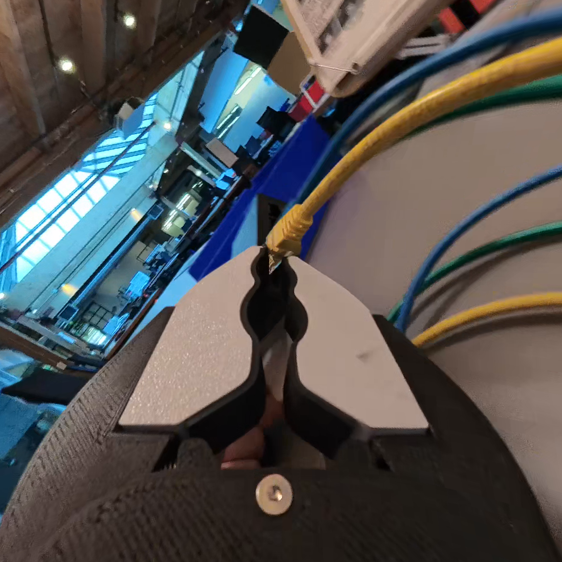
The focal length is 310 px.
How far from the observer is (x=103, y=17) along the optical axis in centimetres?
368.7

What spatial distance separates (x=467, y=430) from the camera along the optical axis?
0.211 feet

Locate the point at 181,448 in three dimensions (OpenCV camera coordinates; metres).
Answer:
(-0.019, 0.032, 0.059)

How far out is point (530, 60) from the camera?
0.204 ft

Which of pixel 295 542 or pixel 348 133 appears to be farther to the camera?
pixel 348 133

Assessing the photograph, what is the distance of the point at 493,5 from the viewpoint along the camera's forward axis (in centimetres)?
144.8

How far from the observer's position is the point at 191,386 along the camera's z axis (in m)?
0.072

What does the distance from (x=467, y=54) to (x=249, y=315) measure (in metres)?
0.093

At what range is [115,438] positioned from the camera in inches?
2.42

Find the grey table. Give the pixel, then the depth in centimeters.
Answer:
(506, 408), 13.1 centimeters

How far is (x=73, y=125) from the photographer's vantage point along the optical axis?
4903mm

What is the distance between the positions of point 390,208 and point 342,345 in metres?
0.270

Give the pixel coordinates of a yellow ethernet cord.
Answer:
(289, 229)

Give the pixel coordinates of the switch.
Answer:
(267, 213)

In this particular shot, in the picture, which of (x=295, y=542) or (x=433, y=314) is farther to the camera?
(x=433, y=314)

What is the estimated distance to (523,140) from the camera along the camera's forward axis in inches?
8.81

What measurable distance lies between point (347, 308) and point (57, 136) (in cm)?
616.7

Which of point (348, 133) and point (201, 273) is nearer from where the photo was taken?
point (348, 133)

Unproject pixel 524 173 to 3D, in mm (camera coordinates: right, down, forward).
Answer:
(157, -69, 203)

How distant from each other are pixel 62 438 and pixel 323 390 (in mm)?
54

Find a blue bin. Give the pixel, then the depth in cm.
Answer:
(289,175), 44.3 cm
